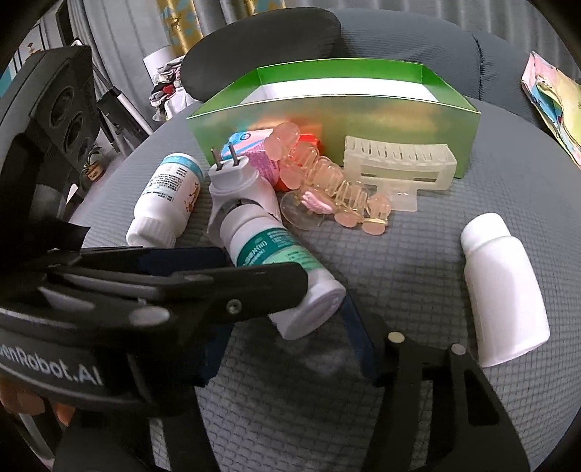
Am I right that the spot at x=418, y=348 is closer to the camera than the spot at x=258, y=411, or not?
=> yep
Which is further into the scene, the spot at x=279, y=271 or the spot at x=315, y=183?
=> spot at x=315, y=183
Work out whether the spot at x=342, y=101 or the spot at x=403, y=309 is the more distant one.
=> spot at x=342, y=101
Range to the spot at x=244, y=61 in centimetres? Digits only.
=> 33.4
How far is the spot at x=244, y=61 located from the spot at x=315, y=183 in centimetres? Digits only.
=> 39.0
